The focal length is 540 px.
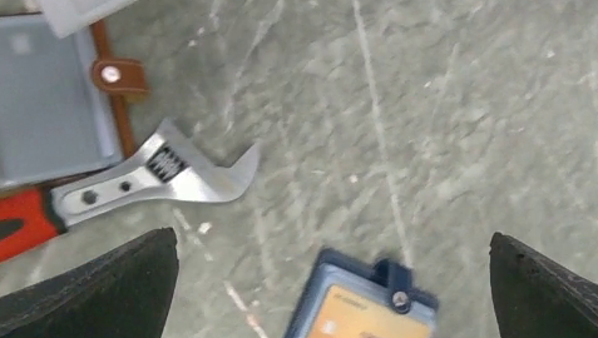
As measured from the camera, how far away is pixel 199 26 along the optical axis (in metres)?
0.37

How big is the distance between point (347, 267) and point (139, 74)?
18.6 cm

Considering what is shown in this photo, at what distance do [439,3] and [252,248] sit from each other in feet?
0.80

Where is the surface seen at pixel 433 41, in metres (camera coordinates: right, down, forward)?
(0.108, -0.102, 0.426)

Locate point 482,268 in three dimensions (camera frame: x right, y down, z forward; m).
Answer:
(0.148, 0.080, 0.422)

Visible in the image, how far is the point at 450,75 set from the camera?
42.8 centimetres

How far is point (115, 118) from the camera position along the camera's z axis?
342 mm

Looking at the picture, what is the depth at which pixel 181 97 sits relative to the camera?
36.2 cm

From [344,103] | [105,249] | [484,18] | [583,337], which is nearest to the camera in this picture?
[583,337]

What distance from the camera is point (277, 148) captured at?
0.38 meters

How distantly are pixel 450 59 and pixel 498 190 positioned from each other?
115 millimetres

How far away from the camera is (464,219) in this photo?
1.381 ft

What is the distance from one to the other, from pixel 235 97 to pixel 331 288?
14.5 cm

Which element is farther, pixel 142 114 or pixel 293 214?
pixel 293 214

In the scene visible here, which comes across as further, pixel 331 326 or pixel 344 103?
pixel 344 103

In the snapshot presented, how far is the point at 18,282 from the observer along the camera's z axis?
325 millimetres

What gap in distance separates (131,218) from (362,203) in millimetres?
158

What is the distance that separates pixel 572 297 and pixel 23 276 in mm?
315

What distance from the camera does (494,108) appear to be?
0.44 metres

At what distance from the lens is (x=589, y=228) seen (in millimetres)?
461

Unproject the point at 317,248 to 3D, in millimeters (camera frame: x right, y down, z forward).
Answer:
(14, 56, 381)

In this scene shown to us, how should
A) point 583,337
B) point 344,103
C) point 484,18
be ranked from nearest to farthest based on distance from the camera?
point 583,337 → point 344,103 → point 484,18

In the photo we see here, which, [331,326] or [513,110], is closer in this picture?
[331,326]
